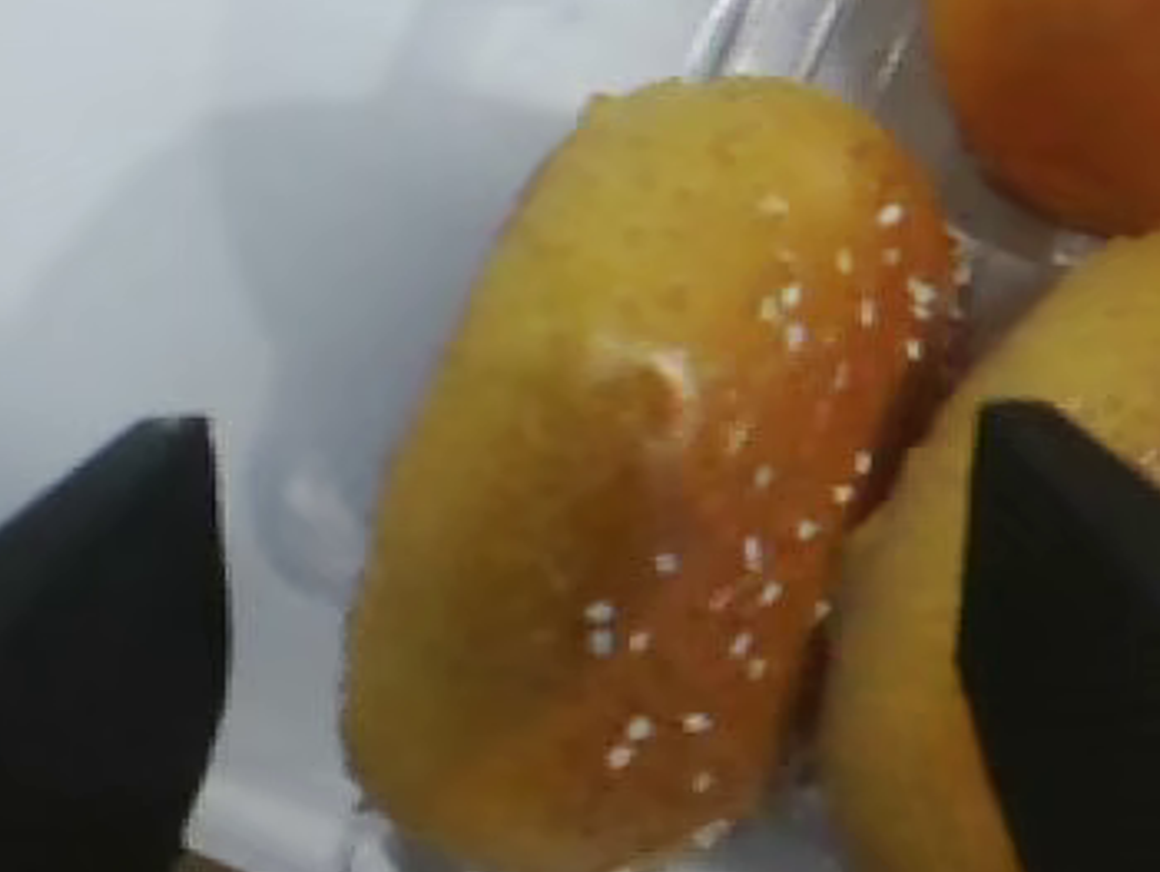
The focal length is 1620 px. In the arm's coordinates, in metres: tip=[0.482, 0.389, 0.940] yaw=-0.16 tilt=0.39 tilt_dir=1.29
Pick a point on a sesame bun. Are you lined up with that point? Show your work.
Sesame bun: at (644, 475)
Spot straight below the gripper: (572, 517)
Gap right in the image ≈ 0.007 m
Gap up in the image ≈ 0.004 m
Image right, in the arm's axes = (cos(yaw), sin(yaw)) = (cos(-0.16), sin(-0.16)) = (0.987, -0.159)
Image up, in the arm's axes = (-sin(yaw), cos(yaw)) = (0.159, 0.987)
Move = gap right · image right + gap up · image up = 0.007 · (0.987, -0.159) + 0.004 · (0.159, 0.987) = (0.008, 0.003) m
Goal = tip + move = (0.482, 0.389) + (0.008, 0.003) = (0.490, 0.392) m
Length of the move = √(0.008² + 0.003²) = 0.009 m
Lined up (within 0.02 m)? 0.009 < 0.02, so yes
